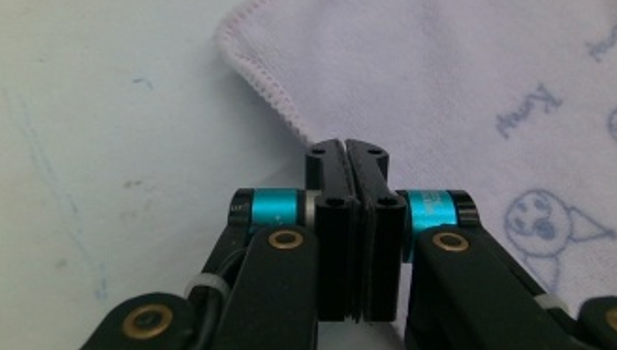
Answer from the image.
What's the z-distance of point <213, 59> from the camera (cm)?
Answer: Around 13.3 cm.
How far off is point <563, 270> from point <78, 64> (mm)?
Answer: Around 157 mm.
